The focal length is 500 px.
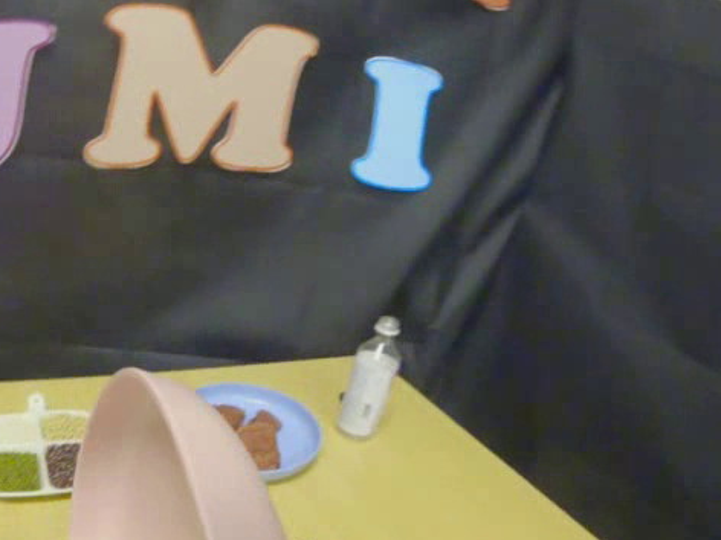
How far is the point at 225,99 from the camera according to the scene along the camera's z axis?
2.517ft

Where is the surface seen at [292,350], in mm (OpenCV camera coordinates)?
(-138, 187, 1001)

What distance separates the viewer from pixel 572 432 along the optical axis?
105.1cm

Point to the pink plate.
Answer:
(170, 510)

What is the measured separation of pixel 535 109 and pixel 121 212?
0.997m

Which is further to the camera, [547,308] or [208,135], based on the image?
[547,308]

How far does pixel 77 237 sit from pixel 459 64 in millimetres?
855

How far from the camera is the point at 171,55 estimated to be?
2.262ft

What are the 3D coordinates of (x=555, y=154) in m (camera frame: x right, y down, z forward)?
(0.495, -0.350, 1.174)

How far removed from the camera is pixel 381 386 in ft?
2.219

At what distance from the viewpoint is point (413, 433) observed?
0.739 m

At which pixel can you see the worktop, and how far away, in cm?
(498, 525), 55.0 cm

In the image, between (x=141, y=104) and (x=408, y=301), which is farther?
(x=408, y=301)

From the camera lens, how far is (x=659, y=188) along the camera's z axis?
97.9 cm

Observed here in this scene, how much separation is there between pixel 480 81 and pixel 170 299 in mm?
853

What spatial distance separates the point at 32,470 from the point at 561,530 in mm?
680

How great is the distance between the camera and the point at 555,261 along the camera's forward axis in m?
1.148

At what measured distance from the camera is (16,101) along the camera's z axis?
57.5 cm

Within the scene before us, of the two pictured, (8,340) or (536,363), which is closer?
(8,340)
